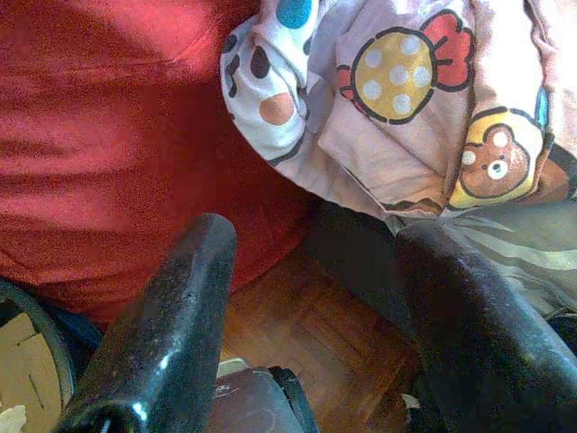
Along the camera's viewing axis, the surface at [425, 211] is 26.9 cm out.
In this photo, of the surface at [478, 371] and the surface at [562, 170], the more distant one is the surface at [562, 170].
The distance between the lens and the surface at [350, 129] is 28.5 cm.
